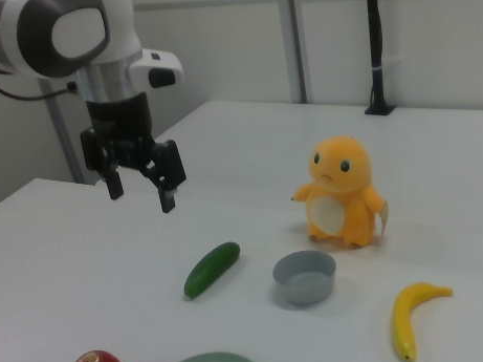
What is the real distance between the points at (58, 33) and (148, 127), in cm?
19.3
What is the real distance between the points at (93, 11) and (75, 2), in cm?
2.1
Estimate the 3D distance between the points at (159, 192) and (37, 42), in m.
0.266
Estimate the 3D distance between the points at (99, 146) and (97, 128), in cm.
7.4
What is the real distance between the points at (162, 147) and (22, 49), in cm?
21.5
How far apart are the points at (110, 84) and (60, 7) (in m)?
0.122
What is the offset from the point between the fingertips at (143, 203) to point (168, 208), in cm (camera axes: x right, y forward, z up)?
4.1, -3.0, -0.9
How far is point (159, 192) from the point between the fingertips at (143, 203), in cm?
5.8
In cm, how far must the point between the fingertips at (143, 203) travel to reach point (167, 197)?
5.8
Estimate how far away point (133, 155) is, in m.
0.831
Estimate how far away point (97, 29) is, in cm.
68.8
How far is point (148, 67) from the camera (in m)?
0.768
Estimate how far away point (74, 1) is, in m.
0.660
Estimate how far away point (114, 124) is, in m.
0.791
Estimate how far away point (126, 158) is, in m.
0.837
